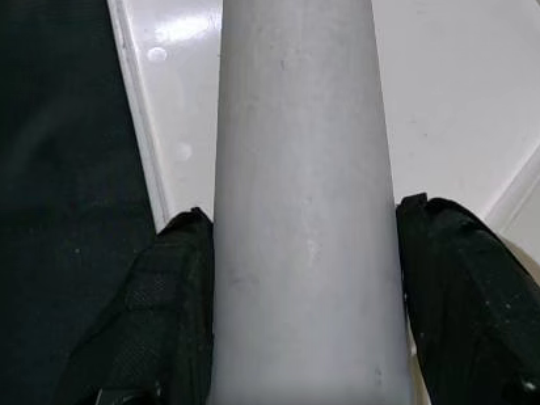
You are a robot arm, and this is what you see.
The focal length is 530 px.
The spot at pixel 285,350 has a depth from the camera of 8.2 cm.
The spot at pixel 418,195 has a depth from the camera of 9.9 cm.
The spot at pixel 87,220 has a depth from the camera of 16.9 cm.
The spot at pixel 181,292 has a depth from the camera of 7.7 cm.
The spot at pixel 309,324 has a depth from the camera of 8.3 cm.
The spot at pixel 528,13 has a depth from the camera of 24.4 cm.
